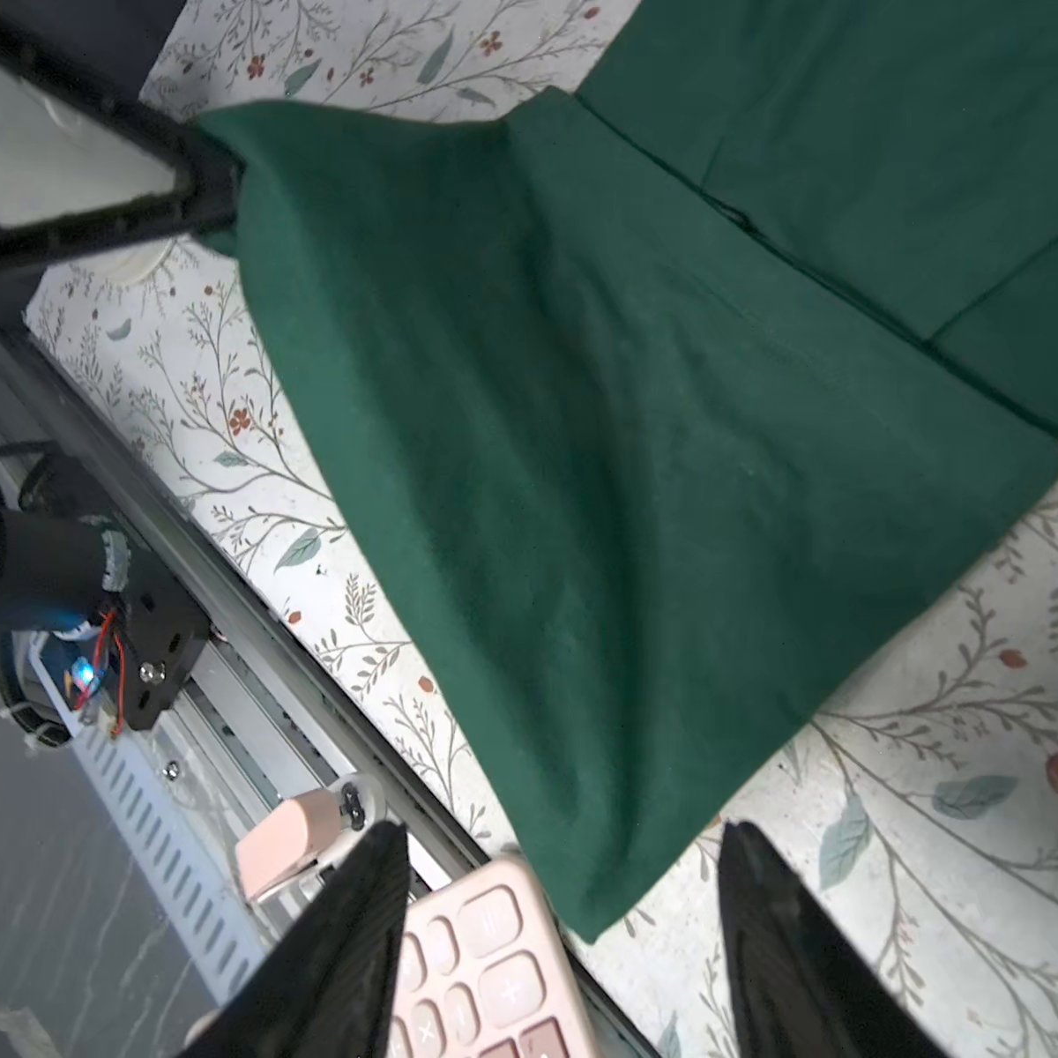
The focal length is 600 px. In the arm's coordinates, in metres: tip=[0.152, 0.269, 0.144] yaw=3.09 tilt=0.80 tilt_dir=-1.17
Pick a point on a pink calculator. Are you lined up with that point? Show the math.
Pink calculator: pixel (486, 986)
Going straight down, the gripper lands at: (693, 764)
Gap right in the image ≈ -0.084 m
Gap up in the image ≈ -0.077 m
Image right, in the arm's axes = (cos(yaw), sin(yaw)) = (cos(3.09), sin(3.09)) = (-0.999, 0.052)
Image up, in the arm's axes = (-sin(yaw), cos(yaw)) = (-0.052, -0.999)
Move = gap right * image right + gap up * image up = -0.084 * (-0.999, 0.052) + (-0.077) * (-0.052, -0.999) = (0.088, 0.073) m
Goal = tip + move = (0.152, 0.269) + (0.088, 0.073) = (0.240, 0.342) m
Distance to move = sqrt(0.088^2 + 0.073^2) = 0.114 m
Lined up (within 0.02 m)? 0.114 >= 0.02, so no
